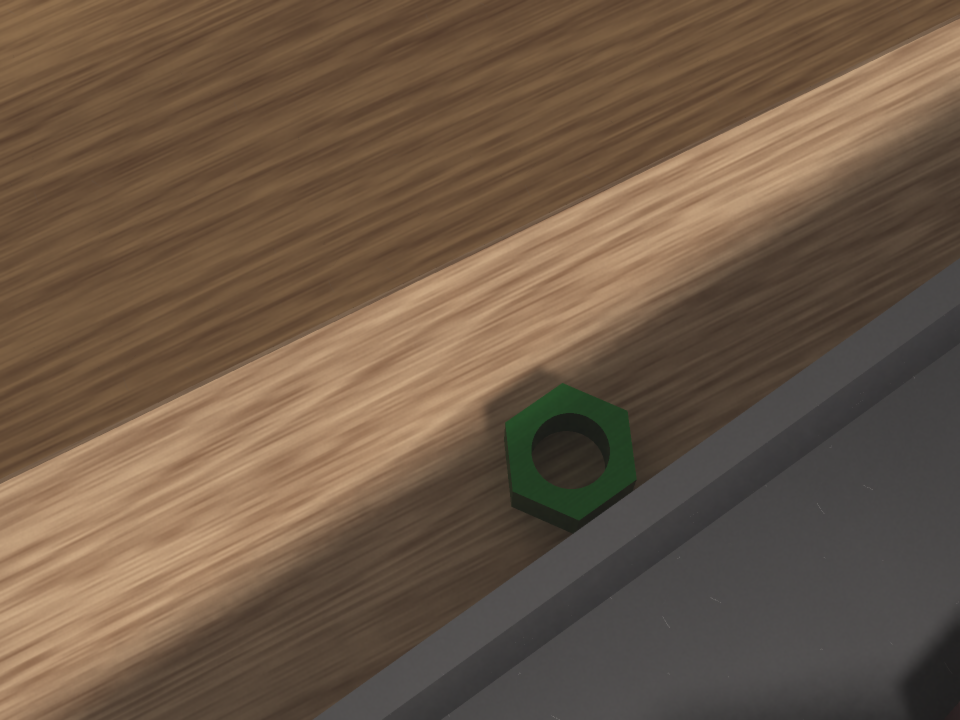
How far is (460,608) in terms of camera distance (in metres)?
0.439

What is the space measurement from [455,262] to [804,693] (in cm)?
14.9

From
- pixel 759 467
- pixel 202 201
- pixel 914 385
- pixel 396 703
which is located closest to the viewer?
pixel 396 703

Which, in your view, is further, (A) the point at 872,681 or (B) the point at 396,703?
(A) the point at 872,681

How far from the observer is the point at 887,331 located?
38.4cm

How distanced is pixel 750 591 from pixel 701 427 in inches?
1.83

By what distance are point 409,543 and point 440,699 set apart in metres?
0.062

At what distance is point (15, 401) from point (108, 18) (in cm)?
33.3

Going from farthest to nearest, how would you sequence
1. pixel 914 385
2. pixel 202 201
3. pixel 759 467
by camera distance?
1. pixel 202 201
2. pixel 914 385
3. pixel 759 467

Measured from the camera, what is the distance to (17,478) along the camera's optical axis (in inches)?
17.68

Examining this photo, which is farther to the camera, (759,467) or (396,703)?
(759,467)

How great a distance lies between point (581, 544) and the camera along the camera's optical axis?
0.368m

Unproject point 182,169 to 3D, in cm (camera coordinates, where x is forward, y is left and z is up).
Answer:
(134.0, 23.7, 15.2)

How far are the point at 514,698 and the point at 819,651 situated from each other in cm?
7.9

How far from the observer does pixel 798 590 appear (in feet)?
1.435

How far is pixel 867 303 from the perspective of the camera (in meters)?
0.466

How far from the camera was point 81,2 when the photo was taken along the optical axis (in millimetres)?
1387

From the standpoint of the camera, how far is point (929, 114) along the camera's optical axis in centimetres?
48.4

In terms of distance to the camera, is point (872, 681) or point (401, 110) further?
point (401, 110)

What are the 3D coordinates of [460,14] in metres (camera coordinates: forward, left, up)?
(1.385, 0.016, 0.284)

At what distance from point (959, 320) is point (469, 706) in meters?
0.156

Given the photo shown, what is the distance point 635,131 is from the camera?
135.2cm

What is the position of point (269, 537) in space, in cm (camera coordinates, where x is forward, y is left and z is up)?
(44.4, 5.6, -4.7)
